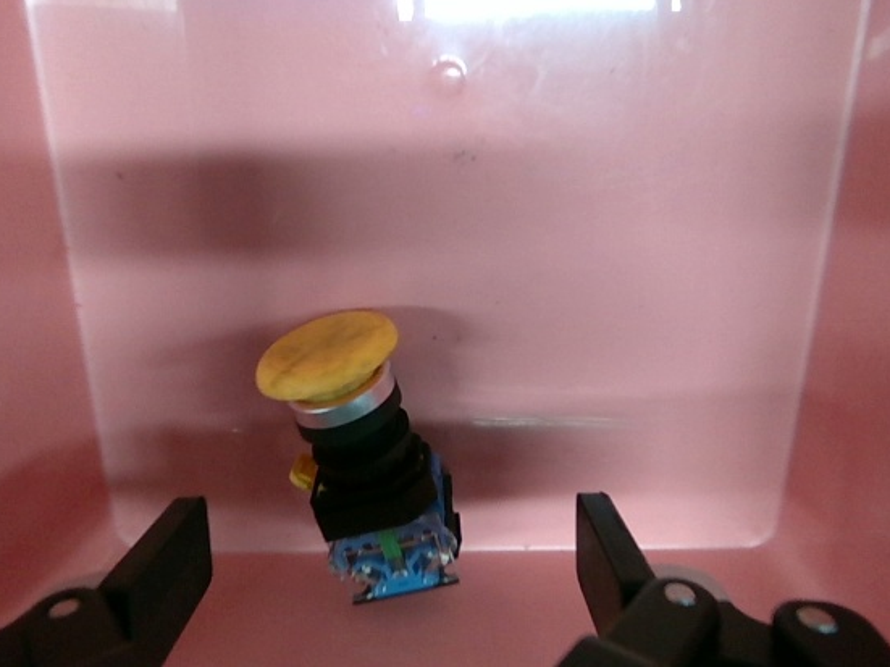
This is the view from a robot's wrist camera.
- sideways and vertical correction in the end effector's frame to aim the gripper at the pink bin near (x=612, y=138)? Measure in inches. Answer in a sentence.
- To line the gripper up with the pink bin near (x=612, y=138) in its own frame, it should move 2.4 in to the right and 3.9 in up.
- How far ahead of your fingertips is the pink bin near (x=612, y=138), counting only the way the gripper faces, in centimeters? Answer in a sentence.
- To be level with the pink bin near (x=612, y=138), the gripper must still advance 2.0 cm.
